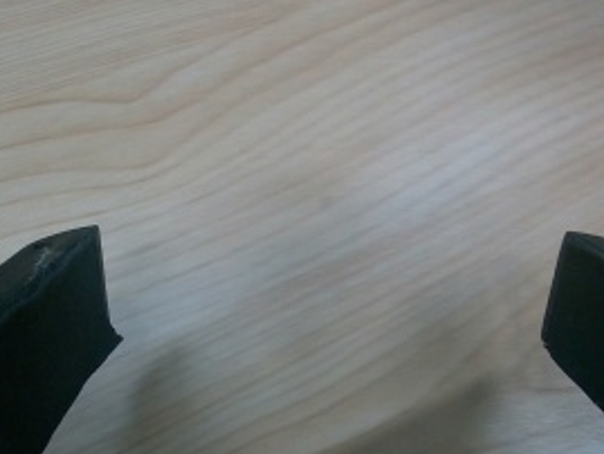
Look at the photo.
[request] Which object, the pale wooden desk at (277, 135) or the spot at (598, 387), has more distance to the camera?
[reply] the pale wooden desk at (277, 135)
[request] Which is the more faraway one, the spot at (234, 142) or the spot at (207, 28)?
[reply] the spot at (207, 28)
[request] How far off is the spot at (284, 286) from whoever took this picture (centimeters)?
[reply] 12.0 centimetres
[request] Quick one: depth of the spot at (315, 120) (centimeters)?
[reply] 14.5 centimetres
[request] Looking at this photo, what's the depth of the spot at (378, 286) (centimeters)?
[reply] 12.0 centimetres
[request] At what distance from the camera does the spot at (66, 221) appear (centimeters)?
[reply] 12.6 centimetres
